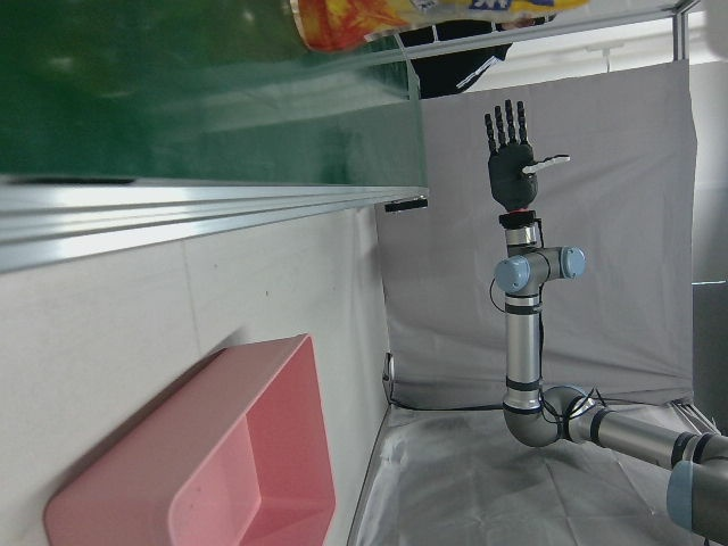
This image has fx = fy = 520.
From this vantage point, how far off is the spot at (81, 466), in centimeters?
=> I'd say 39.2 cm.
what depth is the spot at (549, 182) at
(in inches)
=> 60.8 in, roughly.
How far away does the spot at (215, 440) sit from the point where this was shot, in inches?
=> About 15.5 in.
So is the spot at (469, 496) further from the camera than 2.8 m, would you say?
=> no
